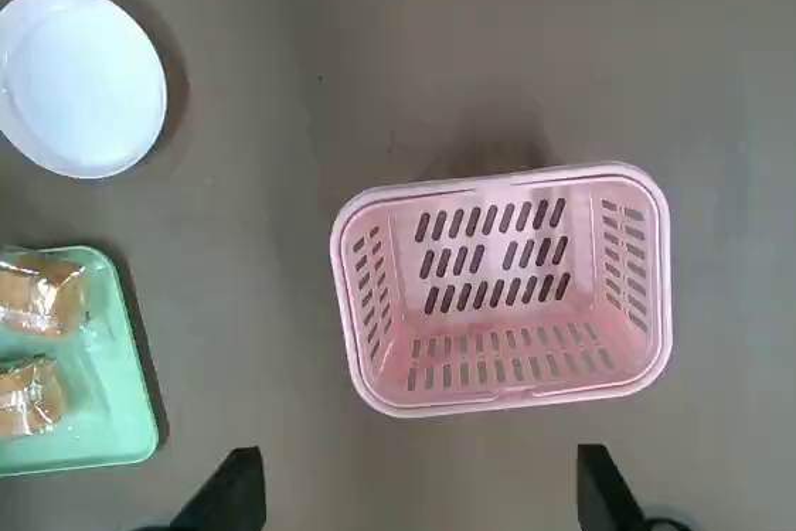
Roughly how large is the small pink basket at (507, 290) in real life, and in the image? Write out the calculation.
Physical size ≈ 27.6 cm
Opposite edges: (340, 307), (669, 274)
Size in pixels = √((669 − 340)² + (307 − 274)²) = 331 px
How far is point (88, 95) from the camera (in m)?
0.565
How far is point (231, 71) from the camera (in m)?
0.561
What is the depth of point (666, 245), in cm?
45.1
